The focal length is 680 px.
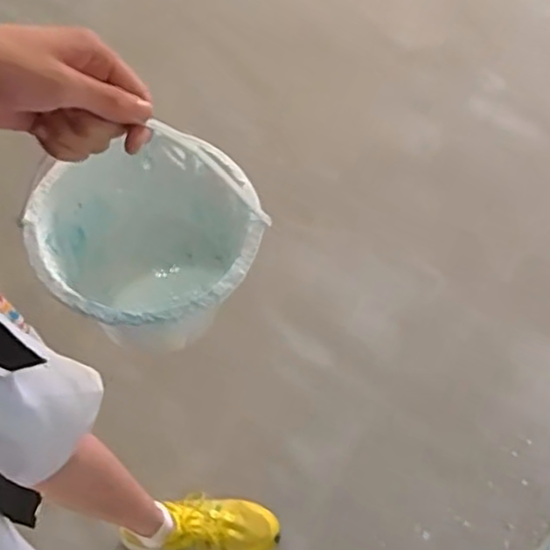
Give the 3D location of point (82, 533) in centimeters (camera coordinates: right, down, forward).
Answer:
(-37.5, 50.5, 134.0)

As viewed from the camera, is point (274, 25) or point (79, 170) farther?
point (274, 25)

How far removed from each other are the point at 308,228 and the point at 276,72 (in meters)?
0.582

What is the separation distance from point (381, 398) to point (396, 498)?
20.3 cm

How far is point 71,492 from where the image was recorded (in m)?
1.044

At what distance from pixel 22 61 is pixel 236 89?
1685mm

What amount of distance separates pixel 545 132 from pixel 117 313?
1.648 metres

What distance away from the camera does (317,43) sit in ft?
6.701

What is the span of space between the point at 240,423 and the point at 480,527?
514mm

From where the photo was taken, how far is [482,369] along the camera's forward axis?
1.473 m

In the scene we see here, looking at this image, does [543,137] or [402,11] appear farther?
[402,11]

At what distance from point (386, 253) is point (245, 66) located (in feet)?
2.561

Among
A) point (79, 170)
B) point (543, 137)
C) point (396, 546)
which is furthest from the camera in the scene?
point (543, 137)

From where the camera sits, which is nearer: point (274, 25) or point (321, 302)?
point (321, 302)

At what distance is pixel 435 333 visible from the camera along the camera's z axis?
153.5 cm

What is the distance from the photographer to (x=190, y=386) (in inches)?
58.11

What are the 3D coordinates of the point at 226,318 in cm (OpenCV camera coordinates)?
(-11.0, 9.8, 153.1)

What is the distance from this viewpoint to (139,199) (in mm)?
607

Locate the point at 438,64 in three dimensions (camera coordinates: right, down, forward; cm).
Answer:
(47.5, -61.3, 194.9)

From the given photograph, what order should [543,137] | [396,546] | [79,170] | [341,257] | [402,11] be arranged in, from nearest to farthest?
[79,170] < [396,546] < [341,257] < [543,137] < [402,11]

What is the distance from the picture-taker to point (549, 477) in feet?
4.348

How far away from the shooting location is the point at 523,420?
1.390m

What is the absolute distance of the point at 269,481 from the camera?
139.1 cm
